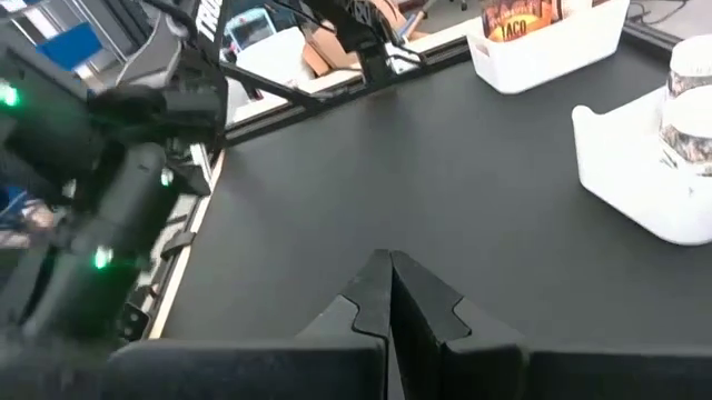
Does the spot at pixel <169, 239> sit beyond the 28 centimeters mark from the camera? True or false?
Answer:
True
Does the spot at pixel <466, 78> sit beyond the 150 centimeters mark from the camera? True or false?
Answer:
False
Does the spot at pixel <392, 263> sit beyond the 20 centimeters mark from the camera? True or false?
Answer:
False
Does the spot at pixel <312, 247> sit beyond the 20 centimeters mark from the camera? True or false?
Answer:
True
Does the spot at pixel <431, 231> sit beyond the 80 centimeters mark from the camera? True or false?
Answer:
False
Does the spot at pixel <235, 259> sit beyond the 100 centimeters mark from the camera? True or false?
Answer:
False
